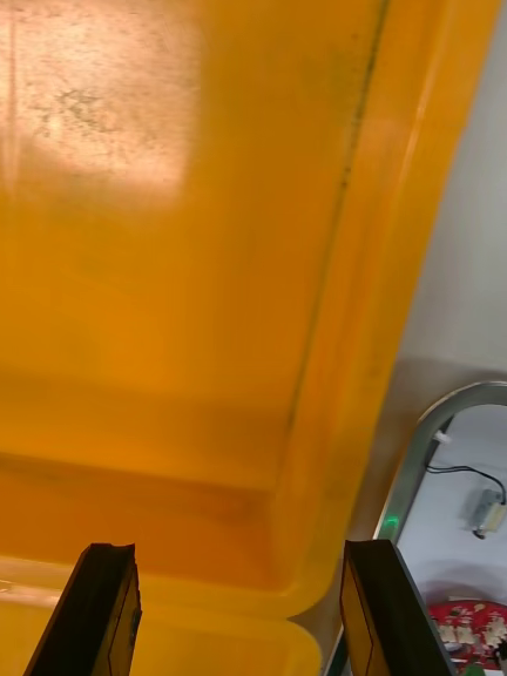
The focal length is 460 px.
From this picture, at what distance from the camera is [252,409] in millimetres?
250

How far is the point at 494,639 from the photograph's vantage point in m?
0.28

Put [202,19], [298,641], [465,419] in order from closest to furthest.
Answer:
[202,19]
[298,641]
[465,419]

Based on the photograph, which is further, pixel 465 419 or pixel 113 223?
pixel 465 419

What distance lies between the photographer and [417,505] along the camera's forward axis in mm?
268

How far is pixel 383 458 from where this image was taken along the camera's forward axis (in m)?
0.26

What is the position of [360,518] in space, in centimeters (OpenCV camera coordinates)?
(6.4, 10.7, 27.3)

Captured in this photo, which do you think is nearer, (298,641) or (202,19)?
(202,19)

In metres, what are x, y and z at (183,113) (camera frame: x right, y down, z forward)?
(-0.031, -0.099, 0.202)

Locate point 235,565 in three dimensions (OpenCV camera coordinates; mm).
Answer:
(-9, 108, 218)

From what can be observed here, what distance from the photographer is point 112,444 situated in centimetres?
25.6

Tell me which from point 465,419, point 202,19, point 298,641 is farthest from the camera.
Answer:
point 465,419

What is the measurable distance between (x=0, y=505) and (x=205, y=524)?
104 mm

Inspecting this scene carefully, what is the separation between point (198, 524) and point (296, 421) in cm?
7.4

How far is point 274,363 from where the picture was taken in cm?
24.1

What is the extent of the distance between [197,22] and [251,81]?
0.03 metres

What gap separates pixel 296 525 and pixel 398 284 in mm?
121

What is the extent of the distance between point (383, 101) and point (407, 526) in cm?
22.8

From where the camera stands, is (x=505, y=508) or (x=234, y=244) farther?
(x=505, y=508)

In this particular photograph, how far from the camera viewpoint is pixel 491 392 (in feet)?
0.70

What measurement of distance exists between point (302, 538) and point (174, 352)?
0.355 ft

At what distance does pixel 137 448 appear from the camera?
25.7cm

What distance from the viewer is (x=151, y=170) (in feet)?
0.69
